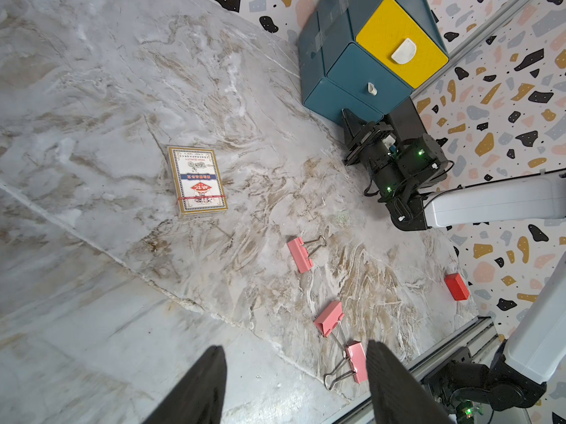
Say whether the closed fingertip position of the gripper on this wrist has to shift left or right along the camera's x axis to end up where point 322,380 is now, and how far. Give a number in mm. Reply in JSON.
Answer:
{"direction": "right", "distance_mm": 51}

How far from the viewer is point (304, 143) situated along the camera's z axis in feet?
1.582

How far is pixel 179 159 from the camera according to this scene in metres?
0.315

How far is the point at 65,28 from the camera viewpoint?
321 millimetres

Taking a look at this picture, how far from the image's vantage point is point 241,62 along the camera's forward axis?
18.39 inches

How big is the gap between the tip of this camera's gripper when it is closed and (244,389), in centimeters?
23.5

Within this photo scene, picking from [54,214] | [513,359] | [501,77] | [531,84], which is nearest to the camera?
[54,214]

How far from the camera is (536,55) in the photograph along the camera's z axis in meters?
0.572

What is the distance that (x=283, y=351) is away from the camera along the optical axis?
31.2cm

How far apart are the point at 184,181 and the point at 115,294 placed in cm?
13.5

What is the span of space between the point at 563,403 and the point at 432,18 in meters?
0.941

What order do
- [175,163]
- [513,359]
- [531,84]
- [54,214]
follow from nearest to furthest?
[54,214], [175,163], [513,359], [531,84]

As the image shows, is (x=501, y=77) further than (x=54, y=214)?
Yes

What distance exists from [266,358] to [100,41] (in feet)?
1.461

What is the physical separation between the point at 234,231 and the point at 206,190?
6.4cm

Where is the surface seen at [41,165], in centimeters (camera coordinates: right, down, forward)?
(-24.3, -4.4, 25.8)

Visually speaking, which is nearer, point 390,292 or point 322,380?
point 322,380

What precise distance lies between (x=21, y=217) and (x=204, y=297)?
0.182 m

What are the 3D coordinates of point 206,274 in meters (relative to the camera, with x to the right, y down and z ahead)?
(-0.094, 0.073, 0.298)

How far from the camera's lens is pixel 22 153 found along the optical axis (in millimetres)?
253

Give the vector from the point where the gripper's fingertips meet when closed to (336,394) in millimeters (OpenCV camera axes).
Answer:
(72, 192, 236)

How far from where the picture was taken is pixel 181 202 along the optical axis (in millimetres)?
296

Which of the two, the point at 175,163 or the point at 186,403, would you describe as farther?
the point at 175,163

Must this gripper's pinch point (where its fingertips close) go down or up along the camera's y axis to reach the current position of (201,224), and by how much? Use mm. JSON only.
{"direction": "up", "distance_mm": 38}

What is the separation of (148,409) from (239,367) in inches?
3.64

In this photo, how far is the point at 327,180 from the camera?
0.480 metres

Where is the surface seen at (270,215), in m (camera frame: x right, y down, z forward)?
(-0.019, 0.007, 0.378)
